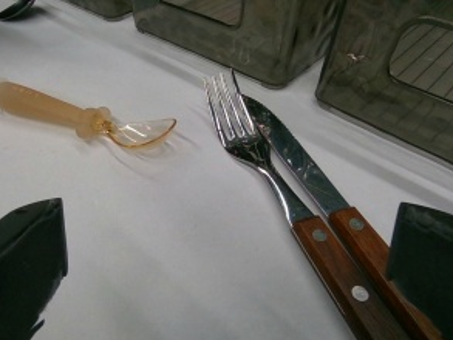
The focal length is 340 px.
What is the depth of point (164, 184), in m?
0.171
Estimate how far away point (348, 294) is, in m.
0.122
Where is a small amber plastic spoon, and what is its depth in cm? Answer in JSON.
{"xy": [13, 98], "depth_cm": 20.6}
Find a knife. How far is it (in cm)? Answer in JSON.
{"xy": [368, 248], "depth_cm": 13.3}
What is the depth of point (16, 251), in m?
0.062
